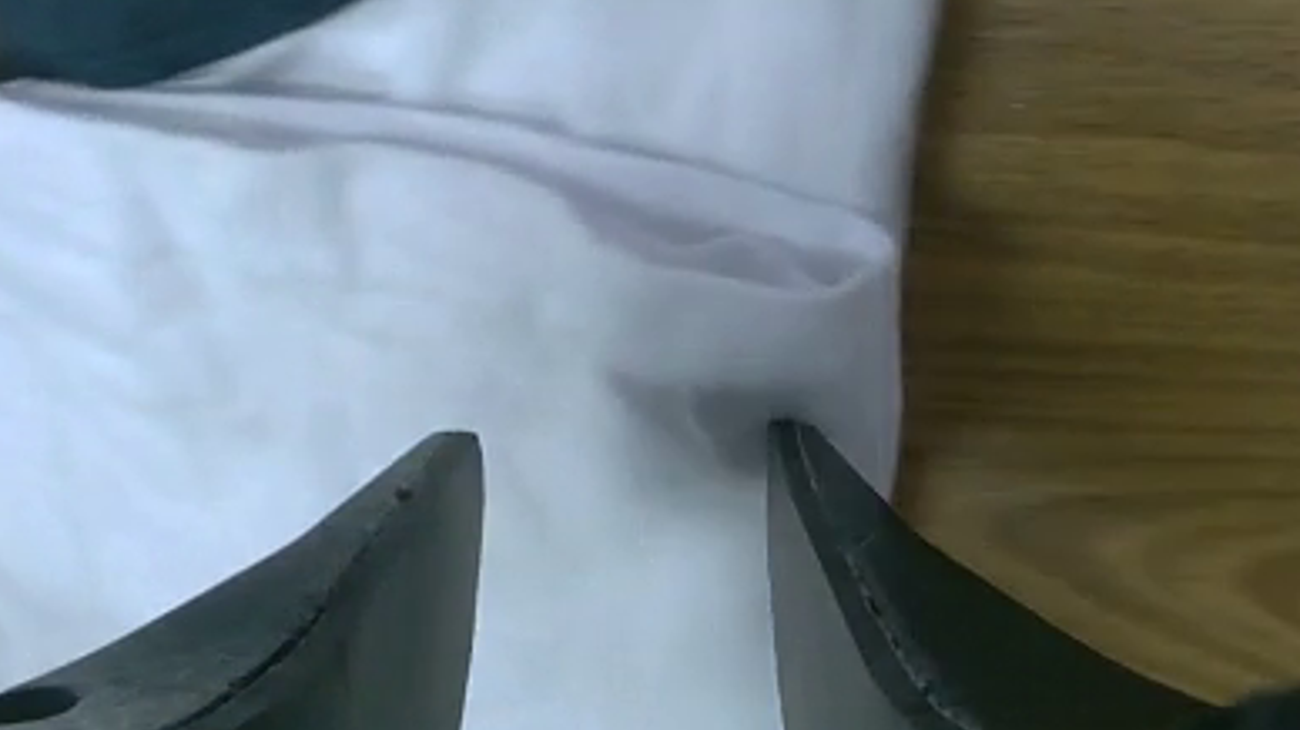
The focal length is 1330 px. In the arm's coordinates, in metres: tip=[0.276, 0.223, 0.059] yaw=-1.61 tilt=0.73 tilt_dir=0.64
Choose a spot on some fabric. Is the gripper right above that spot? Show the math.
Fabric: at (561, 202)
Where the gripper would land: (701, 397)
Offset right in the picture ≈ -0.018 m
Offset up in the picture ≈ 0.023 m
Picture right, in the arm's axes = (cos(yaw), sin(yaw)) = (cos(-1.61), sin(-1.61)) = (-0.039, -0.999)
Picture up, in the arm's axes = (-sin(yaw), cos(yaw)) = (0.999, -0.039)
Move = offset right × picture right + offset up × picture up = -0.018 × (-0.039, -0.999) + 0.023 × (0.999, -0.039) = (0.024, 0.017) m
Goal = tip + move = (0.276, 0.223) + (0.024, 0.017) = (0.300, 0.240) m
Length of the move = √(0.024² + 0.017²) = 0.029 m
Lined up (within 0.02 m)? 0.029 ≥ 0.02, so no
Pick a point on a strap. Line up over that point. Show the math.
Strap: at (105, 18)
Where the gripper would land: (701, 397)
Offset right in the picture ≈ -0.093 m
Offset up in the picture ≈ 0.043 m
Picture right, in the arm's axes = (cos(yaw), sin(yaw)) = (cos(-1.61), sin(-1.61)) = (-0.039, -0.999)
Picture up, in the arm's axes = (-sin(yaw), cos(yaw)) = (0.999, -0.039)
Move = offset right × picture right + offset up × picture up = -0.093 × (-0.039, -0.999) + 0.043 × (0.999, -0.039) = (0.047, 0.091) m
Goal = tip + move = (0.276, 0.223) + (0.047, 0.091) = (0.323, 0.314) m
Length of the move = √(0.047² + 0.091²) = 0.102 m
Lined up before moving (within 0.02 m)? 0.102 ≥ 0.02, so no
